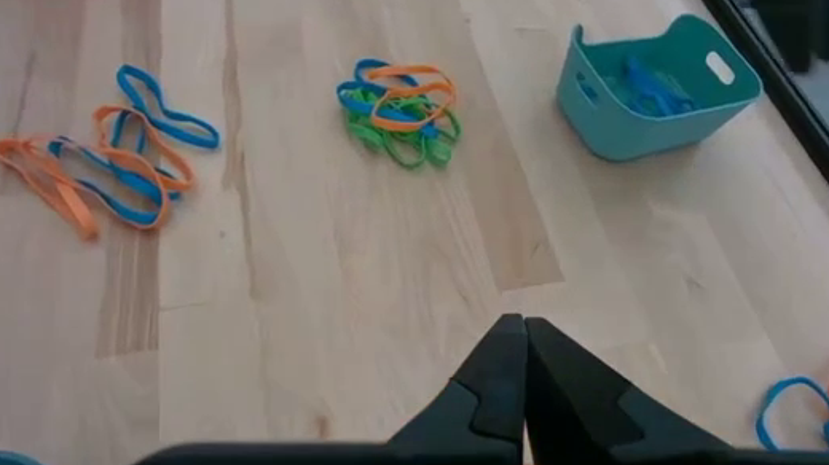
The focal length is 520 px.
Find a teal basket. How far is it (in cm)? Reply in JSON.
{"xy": [624, 134], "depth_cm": 37.2}
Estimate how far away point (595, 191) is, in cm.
38.9
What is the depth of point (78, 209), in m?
0.27
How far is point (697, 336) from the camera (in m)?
0.35
